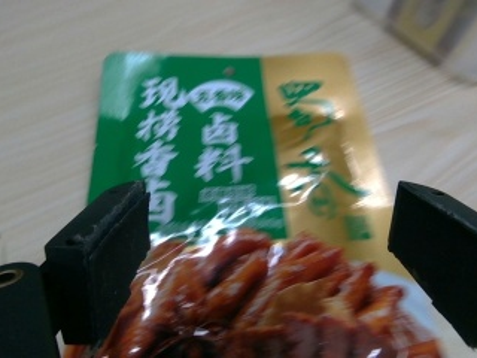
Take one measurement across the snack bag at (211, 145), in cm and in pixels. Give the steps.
Real span ≈ 16.5 cm
Endpoints: (97, 133), (377, 164)
Span in pixels = √((377 − 97)² + (164 − 133)²) = 282 px
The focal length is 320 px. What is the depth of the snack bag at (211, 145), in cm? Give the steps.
Depth = focal length × real span ÷ span in pixels = 320 × 16.5 ÷ 282 = 18.7 cm
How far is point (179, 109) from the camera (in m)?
0.201
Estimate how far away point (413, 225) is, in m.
0.085
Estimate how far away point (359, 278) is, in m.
0.151
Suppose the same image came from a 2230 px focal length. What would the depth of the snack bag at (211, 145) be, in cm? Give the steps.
Depth = focal length × real span ÷ span in pixels = 2230 × 16.5 ÷ 282 = 130.5 cm
